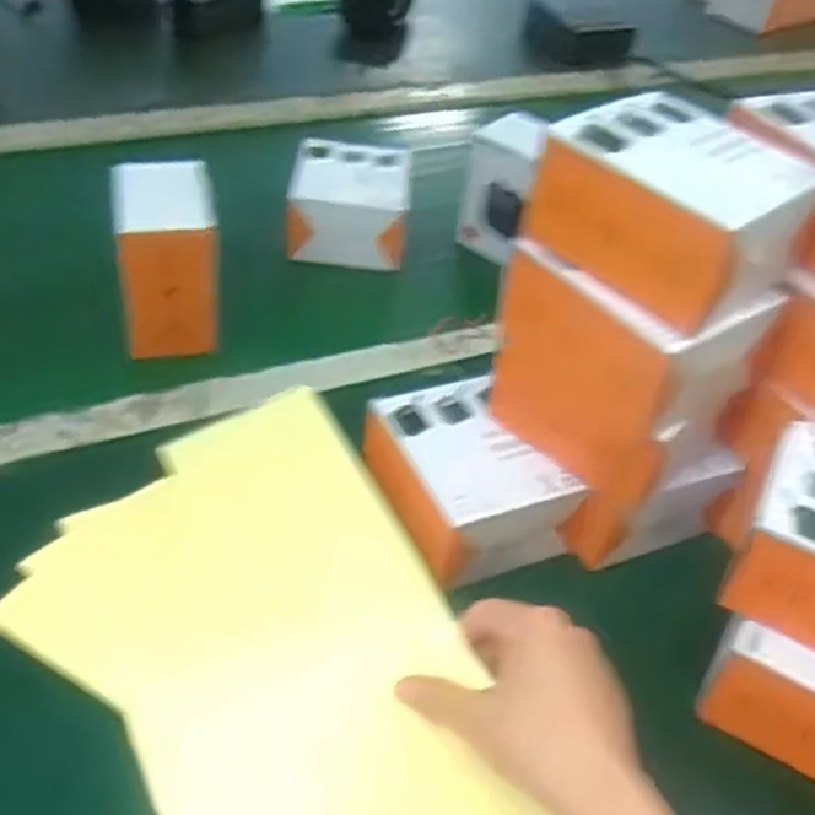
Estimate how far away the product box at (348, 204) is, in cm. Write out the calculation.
Endpoints: (349, 143), (349, 268)
True size: about 11.4 cm
Apparent size = 268 - 143 = 125 px
Focal length: about 930 px
Depth = focal length * true size / apparent size = 930 * 11.4 / 125 = 84.8 cm
